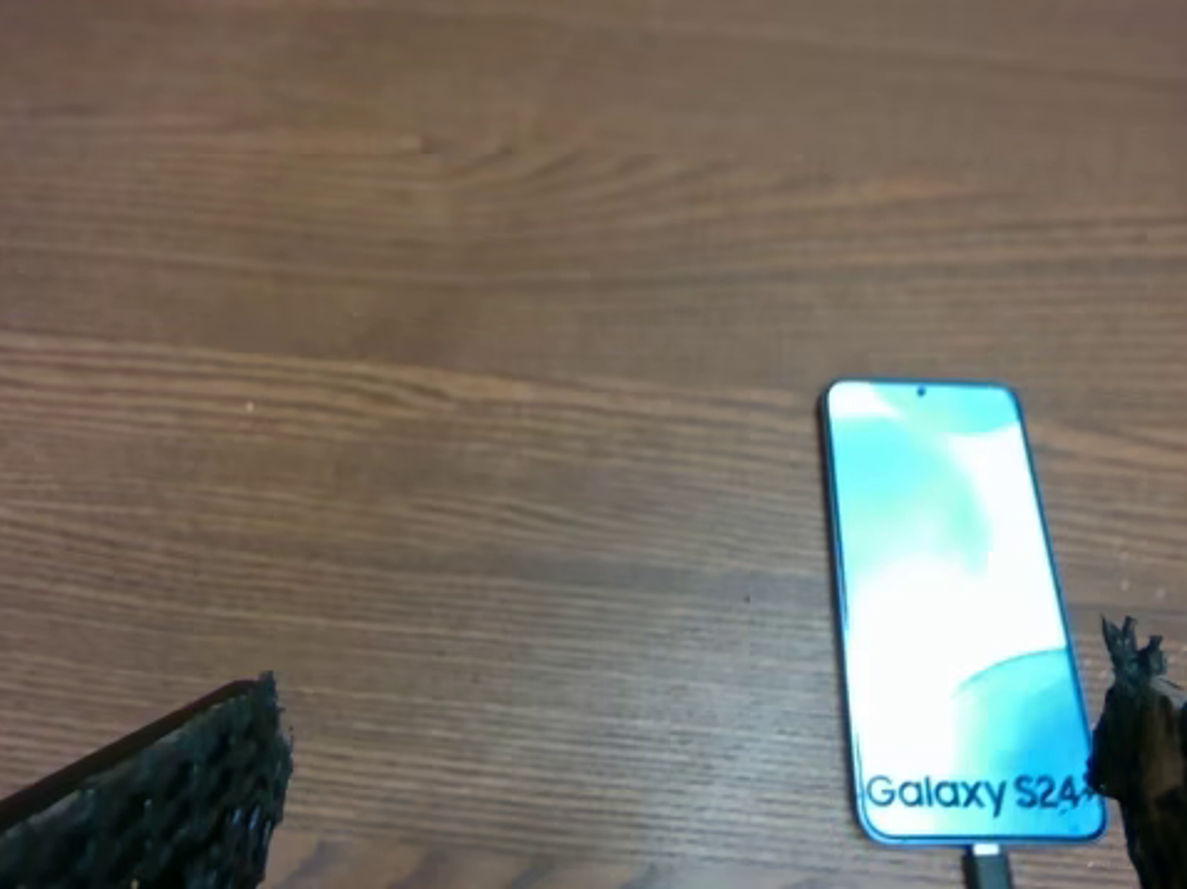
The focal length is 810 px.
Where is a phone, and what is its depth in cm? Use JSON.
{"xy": [964, 701], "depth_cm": 25.6}
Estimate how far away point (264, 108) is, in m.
0.362
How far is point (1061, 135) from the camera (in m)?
0.385
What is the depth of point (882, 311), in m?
0.330
